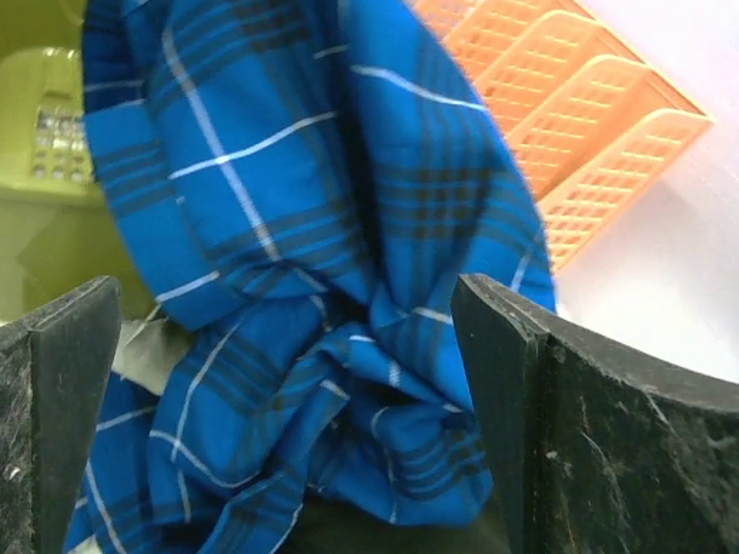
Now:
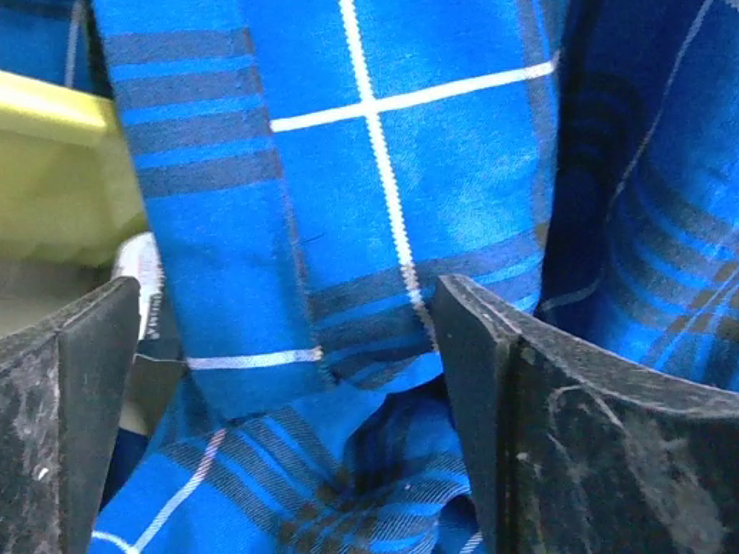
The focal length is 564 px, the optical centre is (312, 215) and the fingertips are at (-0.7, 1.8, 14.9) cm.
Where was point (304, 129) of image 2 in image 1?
[188, 174]
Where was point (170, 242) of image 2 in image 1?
[130, 239]
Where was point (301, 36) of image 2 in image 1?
[182, 135]
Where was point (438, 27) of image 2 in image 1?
[246, 117]
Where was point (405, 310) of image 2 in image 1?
[261, 249]
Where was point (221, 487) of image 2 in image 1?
[213, 390]
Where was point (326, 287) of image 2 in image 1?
[214, 245]
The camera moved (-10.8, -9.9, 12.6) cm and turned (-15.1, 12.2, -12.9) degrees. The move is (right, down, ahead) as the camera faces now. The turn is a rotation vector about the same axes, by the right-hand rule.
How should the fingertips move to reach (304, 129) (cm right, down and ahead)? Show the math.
Match in image 1: (188, 174)
Lens distortion: small
Without the rotation = (188, 174) rotated by (15.1, -12.2, 12.9) degrees = (74, -37)
Disparity in x = 74 - 304 = -230 px
Pixels from centre = 74 - 312 = -238 px
Depth = (focal length × move right - pixels from centre × move ahead) / disparity = (564 × (-10.8) - (-238) × 12.6) / (-230) = (-6091.2 - (-2998.8)) / (-230) = -3092.4 / (-230) = 13.4 cm
Right of the camera = (x - centre x) × depth / focal length = (304 - 312) × 13.4 / 564 = -0.2 cm
Down from the camera = (y - centre y) × depth / focal length = (129 - 215) × 13.4 / 564 = -2.0 cm
From the fingertips = (right, down, depth) - fingertips = (-0.2, -2.0, 13.4) - (-0.7, 1.8, 14.9) = (0.5, -3.8, -1.5) cm
Is that point where the fingertips would close? no
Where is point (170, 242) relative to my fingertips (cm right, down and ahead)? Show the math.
Match in image 1: (130, 239)
Lens distortion: small
Without the rotation = (130, 239) rotated by (15.1, -12.2, 12.9) degrees = (-7, 21)
Disparity in y = 21 - 242 = -221 px
Pixels from centre = 21 - 215 = -194 px
Depth = (focal length × move down - pixels from centre × move ahead) / disparity = (564 × (-9.9) - (-194) × 12.6) / (-221) = (-5583.6 - (-2444.4)) / (-221) = -3139.2 / (-221) = 14.2 cm
Right of the camera = (x - centre x) × depth / focal length = (170 - 312) × 14.2 / 564 = -3.6 cm
Down from the camera = (y - centre y) × depth / focal length = (242 - 215) × 14.2 / 564 = 0.7 cm
From the fingertips = (right, down, depth) - fingertips = (-3.6, 0.7, 14.2) - (-0.7, 1.8, 14.9) = (-2.9, -1.1, -0.7) cm
Is that point where the fingertips would close? maybe
